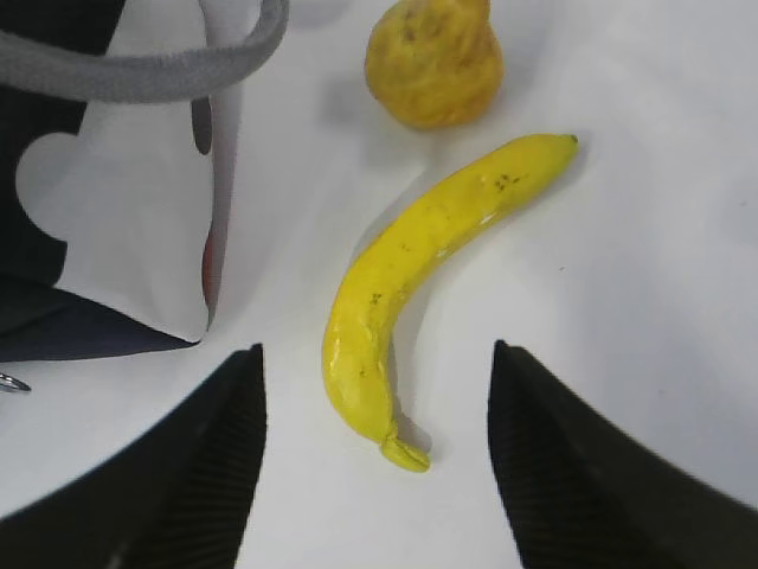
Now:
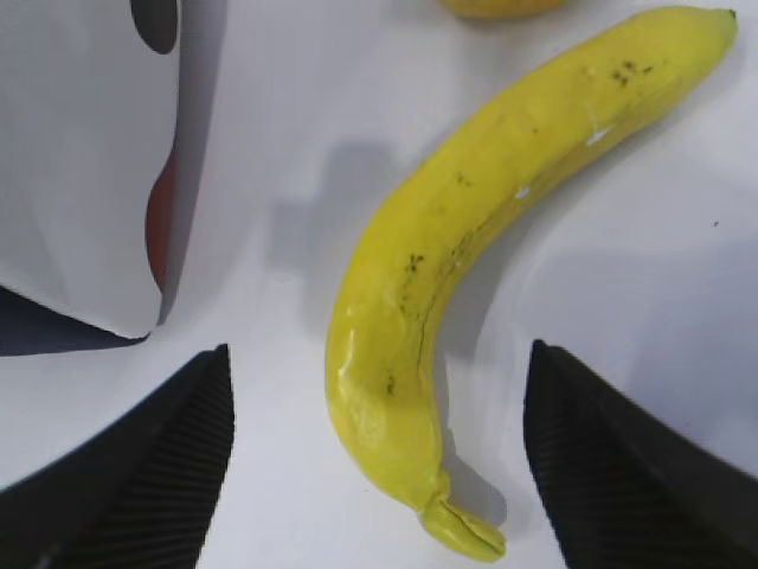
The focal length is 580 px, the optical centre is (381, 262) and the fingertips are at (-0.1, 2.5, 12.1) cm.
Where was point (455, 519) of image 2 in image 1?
[400, 449]
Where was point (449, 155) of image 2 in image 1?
[396, 232]
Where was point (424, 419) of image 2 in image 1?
[382, 390]
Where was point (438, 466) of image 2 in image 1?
[390, 418]
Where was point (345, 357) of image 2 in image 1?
[334, 355]
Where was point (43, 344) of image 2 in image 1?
[131, 348]
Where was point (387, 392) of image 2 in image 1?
[360, 376]
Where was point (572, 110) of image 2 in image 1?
[470, 204]
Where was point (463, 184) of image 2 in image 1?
[405, 250]
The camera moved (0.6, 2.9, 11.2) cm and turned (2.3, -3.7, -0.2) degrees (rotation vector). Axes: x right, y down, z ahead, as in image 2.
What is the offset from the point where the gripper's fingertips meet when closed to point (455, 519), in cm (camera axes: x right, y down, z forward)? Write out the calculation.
Match in image 1: (400, 449)
Lens distortion: small
With the camera's turn undone = (400, 449) rotated by (-2.3, 3.7, 0.2) degrees = (437, 476)
Disparity in y = 476 − 519 = -43 px
Pixels from centre = 476 − 262 = 214 px
Depth = (focal length × move down − pixels from centre × move ahead) ÷ disparity = (580 × 2.9 − 214 × 11.2) ÷ (-43) = (1682 − 2396.8) ÷ (-43) = -714.8 ÷ (-43) = 16.6 cm
Right of the camera = (x − centre x) × depth ÷ focal length = (455 − 381) × 16.6 ÷ 580 = 2.1 cm
Down from the camera = (y − centre y) × depth ÷ focal length = (519 − 262) × 16.6 ÷ 580 = 7.4 cm
Offset = (right, down, depth) − fingertips = (2.1, 7.4, 16.6) − (-0.1, 2.5, 12.1) = (2.2, 4.9, 4.5) cm
If I closed now, would that point be between the fingertips? no
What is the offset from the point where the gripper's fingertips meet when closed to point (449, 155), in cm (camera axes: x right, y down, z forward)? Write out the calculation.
Match in image 1: (396, 232)
Lens distortion: small
With the camera's turn undone = (396, 232) rotated by (-2.3, 3.7, 0.2) degrees = (434, 255)
Disparity in y = 255 − 155 = 100 px
Pixels from centre = 255 − 262 = -7 px
Depth = (focal length × move down − pixels from centre × move ahead) ÷ disparity = (580 × 2.9 − (-7) × 11.2) ÷ 100 = (1682 − (-78.4)) ÷ 100 = 1760.4 ÷ 100 = 17.6 cm
Right of the camera = (x − centre x) × depth ÷ focal length = (449 − 381) × 17.6 ÷ 580 = 2.1 cm
Down from the camera = (y − centre y) × depth ÷ focal length = (155 − 262) × 17.6 ÷ 580 = -3.2 cm
Offset = (right, down, depth) − fingertips = (2.1, -3.2, 17.6) − (-0.1, 2.5, 12.1) = (2.2, -5.7, 5.5) cm
If I closed now, would that point be between the fingertips? no
